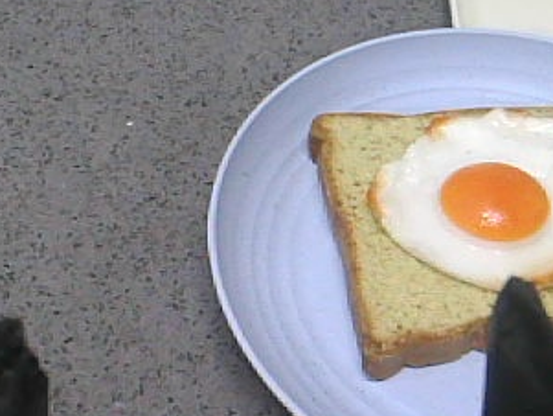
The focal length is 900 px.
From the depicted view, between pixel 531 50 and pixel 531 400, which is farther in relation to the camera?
pixel 531 50

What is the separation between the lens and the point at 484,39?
1.328 ft

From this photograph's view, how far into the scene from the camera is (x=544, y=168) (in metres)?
0.348

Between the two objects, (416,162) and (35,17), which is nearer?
(416,162)

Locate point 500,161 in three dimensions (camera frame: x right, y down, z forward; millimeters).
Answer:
(88, -18, 351)

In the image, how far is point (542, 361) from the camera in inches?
3.97

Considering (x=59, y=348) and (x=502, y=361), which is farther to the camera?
(x=59, y=348)

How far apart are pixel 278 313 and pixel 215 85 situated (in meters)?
0.137

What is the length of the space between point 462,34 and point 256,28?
10.6 centimetres

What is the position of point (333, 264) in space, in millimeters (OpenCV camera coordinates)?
(22, 22, 355)

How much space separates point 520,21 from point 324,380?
0.236 m

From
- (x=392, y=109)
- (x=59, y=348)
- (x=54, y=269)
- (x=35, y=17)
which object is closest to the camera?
(x=59, y=348)

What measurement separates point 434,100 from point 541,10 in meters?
0.105

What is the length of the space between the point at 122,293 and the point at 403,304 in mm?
109

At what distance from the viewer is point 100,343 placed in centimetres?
33.5

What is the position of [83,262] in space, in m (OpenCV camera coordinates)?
(-0.076, 0.021, 0.358)

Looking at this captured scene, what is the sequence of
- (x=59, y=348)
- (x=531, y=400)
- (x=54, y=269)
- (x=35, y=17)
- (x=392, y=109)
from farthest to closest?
(x=35, y=17) → (x=392, y=109) → (x=54, y=269) → (x=59, y=348) → (x=531, y=400)

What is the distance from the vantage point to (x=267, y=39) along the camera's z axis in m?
0.447

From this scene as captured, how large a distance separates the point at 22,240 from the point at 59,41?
123 millimetres

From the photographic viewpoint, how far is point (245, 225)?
1.153 feet

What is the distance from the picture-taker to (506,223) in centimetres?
32.9

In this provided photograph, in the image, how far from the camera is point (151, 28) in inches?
17.73

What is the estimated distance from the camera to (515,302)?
113mm
